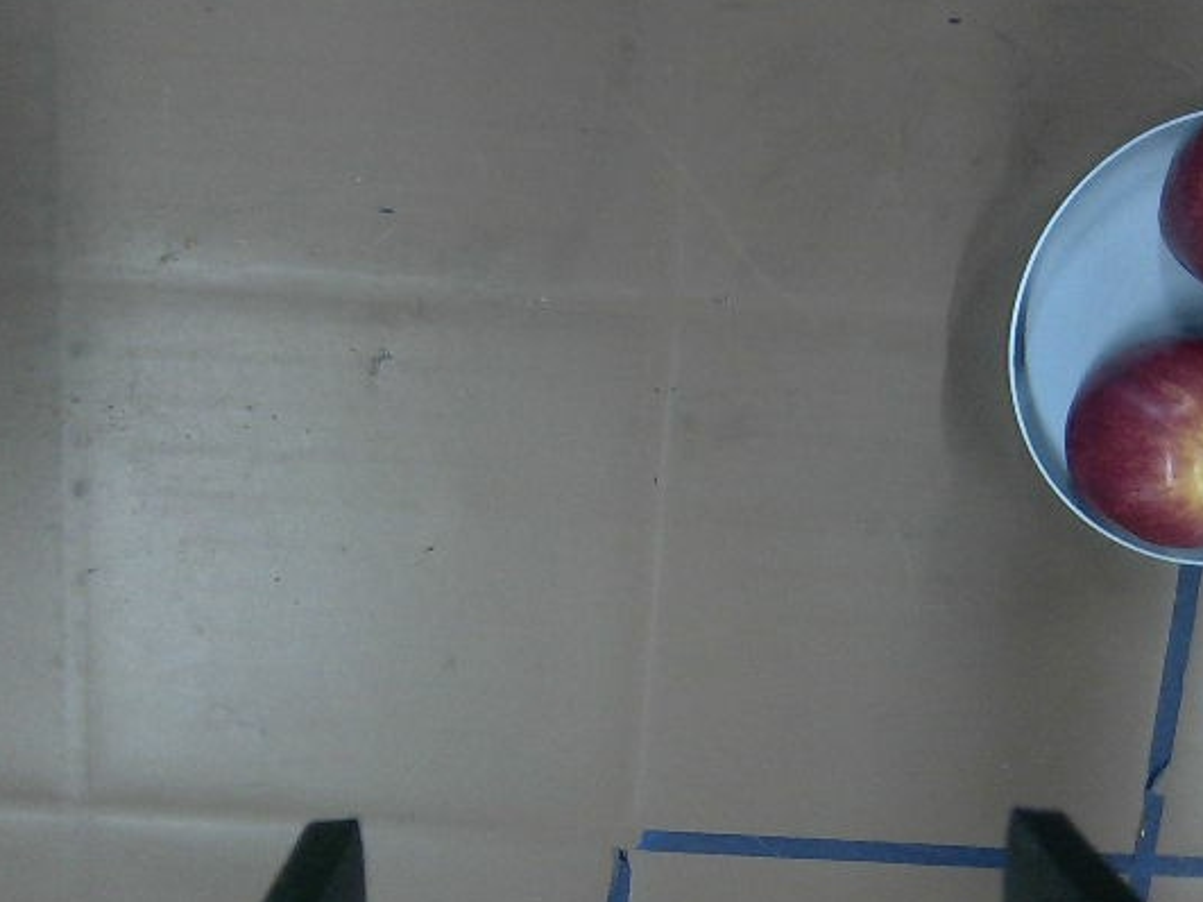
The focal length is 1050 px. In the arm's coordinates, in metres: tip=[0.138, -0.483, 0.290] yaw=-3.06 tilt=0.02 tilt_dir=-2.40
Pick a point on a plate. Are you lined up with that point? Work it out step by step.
Plate: at (1102, 291)
Going straight down, the gripper lands at: (624, 537)
Error right in the image ~ 0.196 m
Error up in the image ~ 0.098 m
Image right, in the arm's axes = (cos(yaw), sin(yaw)) = (cos(-3.06), sin(-3.06)) = (-0.997, -0.082)
Image up, in the arm's axes = (-sin(yaw), cos(yaw)) = (0.082, -0.997)
Move = error right * image right + error up * image up = 0.196 * (-0.997, -0.082) + 0.098 * (0.082, -0.997) = (-0.187, -0.114) m
Goal = tip + move = (0.138, -0.483) + (-0.187, -0.114) = (-0.049, -0.597) m
Distance to move = sqrt((-0.187)**2 + (-0.114)**2) = 0.219 m
Lined up (within 0.02 m)? 0.219 >= 0.02, so no
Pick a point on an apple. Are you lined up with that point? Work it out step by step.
Apple: at (1181, 436)
Going straight down, the gripper lands at: (624, 537)
Error right in the image ~ 0.197 m
Error up in the image ~ 0.043 m
Image right, in the arm's axes = (cos(yaw), sin(yaw)) = (cos(-3.06), sin(-3.06)) = (-0.997, -0.082)
Image up, in the arm's axes = (-sin(yaw), cos(yaw)) = (0.082, -0.997)
Move = error right * image right + error up * image up = 0.197 * (-0.997, -0.082) + 0.043 * (0.082, -0.997) = (-0.193, -0.059) m
Goal = tip + move = (0.138, -0.483) + (-0.193, -0.059) = (-0.055, -0.542) m
Distance to move = sqrt((-0.193)**2 + (-0.059)**2) = 0.202 m
Lined up (within 0.02 m)? 0.202 >= 0.02, so no
